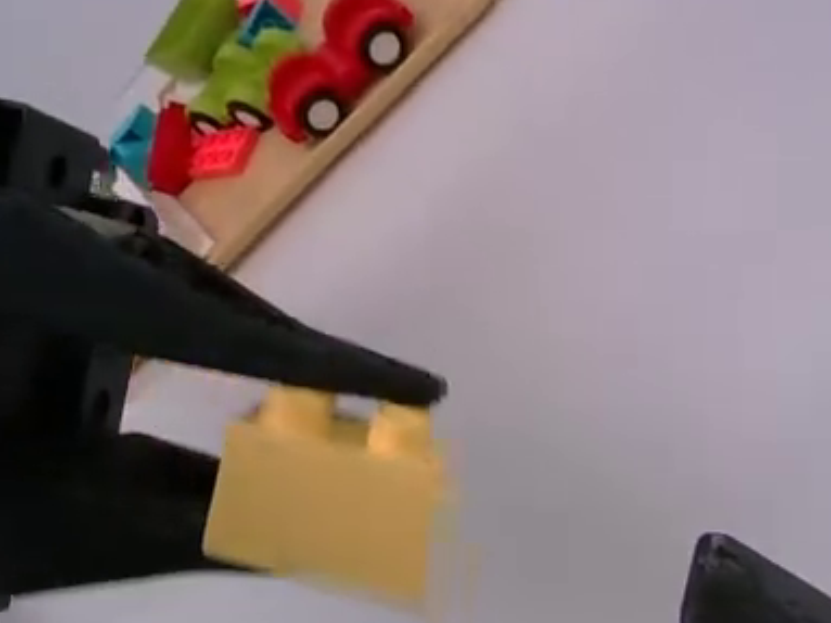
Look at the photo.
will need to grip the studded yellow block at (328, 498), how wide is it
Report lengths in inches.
1.3 inches
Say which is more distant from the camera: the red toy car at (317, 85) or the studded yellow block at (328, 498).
The red toy car
